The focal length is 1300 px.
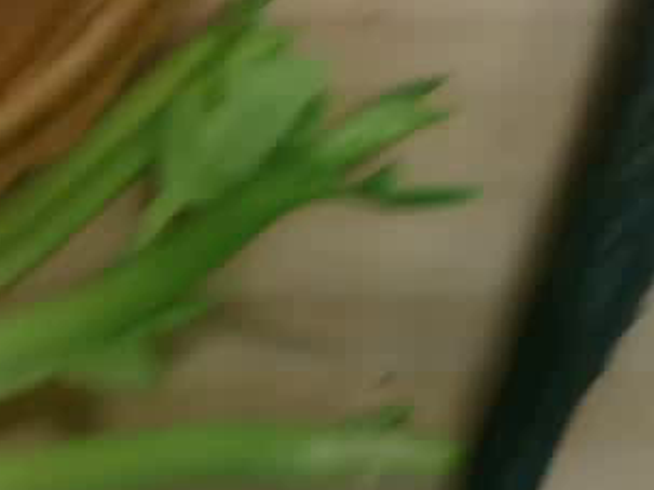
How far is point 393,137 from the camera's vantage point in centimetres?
41.5

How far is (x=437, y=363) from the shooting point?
389 millimetres

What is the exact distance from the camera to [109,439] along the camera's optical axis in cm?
37.8

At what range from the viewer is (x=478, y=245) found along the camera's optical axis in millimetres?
402

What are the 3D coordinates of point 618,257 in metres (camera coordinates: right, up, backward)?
(0.085, -0.004, -0.379)

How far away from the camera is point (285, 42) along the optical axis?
16.89 inches

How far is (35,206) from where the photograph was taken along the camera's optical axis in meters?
0.403

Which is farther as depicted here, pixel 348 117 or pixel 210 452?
pixel 348 117

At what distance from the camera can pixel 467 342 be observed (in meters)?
0.391

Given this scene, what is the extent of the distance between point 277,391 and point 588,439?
9.4 cm

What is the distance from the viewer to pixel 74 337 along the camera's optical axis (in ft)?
1.257

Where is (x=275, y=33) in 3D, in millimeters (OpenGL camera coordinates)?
(-16, 68, -428)

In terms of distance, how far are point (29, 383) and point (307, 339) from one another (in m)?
0.081

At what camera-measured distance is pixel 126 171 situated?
410mm

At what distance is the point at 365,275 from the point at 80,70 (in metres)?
0.107

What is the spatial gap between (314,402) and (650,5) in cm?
16.4

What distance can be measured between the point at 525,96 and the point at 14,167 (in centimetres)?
16.0

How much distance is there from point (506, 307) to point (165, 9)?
14.7 cm

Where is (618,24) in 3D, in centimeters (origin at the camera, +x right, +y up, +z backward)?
(9.5, 7.2, -42.6)

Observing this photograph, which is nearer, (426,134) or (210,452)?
(210,452)
